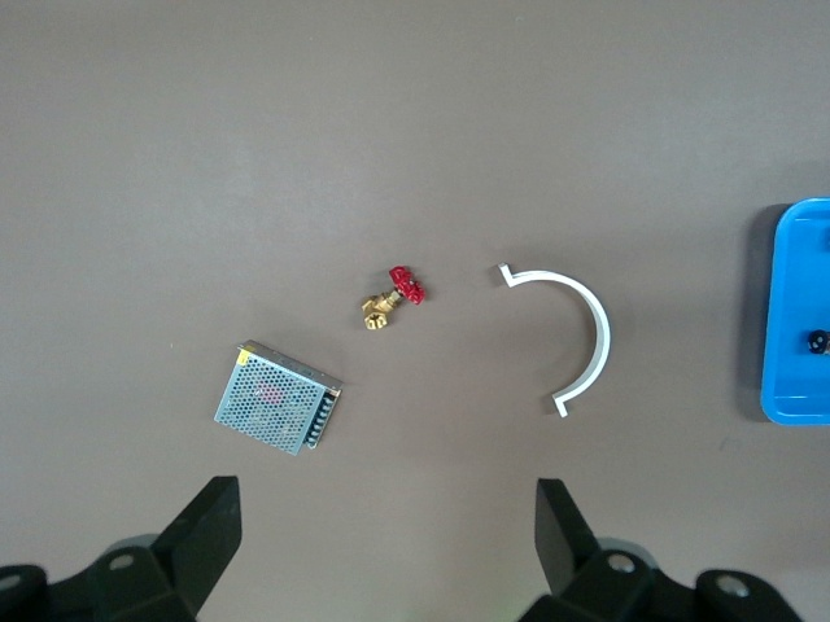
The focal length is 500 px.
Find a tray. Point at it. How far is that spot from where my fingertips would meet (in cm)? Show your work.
Where the fingertips would meet: at (387, 506), depth ≈ 16.4 cm
Tray: at (791, 404), depth ≈ 60.2 cm
Forward = object depth - fingertip depth = 60.2 - 16.4 = 43.8 cm
Right of the fingertips ≈ 46.1 cm
Down from the fingertips ≈ 4.5 cm
Straight-line distance = √(forward² + right² + down²) = √(43.8² + 46.1² + 4.5²) = 63.7 cm
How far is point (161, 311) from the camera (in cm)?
61.9
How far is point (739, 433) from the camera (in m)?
0.63
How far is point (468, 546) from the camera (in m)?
0.67
